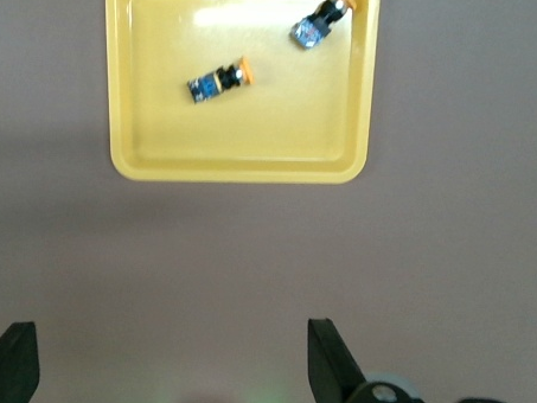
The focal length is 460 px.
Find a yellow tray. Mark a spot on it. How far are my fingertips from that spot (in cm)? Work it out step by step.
Where the fingertips would meet: pixel (172, 328), depth ≈ 16.4 cm
Yellow tray: pixel (180, 23), depth ≈ 59.0 cm
Ahead = object depth − fingertip depth = 59.0 − 16.4 = 42.6 cm
Right of the fingertips ≈ -1.8 cm
Down from the fingertips ≈ -23.8 cm
Total distance = √(ahead² + right² + down²) = √(42.6² + (-1.8)² + (-23.8)²) = 48.8 cm
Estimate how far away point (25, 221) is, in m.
0.660
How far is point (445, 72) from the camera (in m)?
0.587
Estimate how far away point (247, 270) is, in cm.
66.0
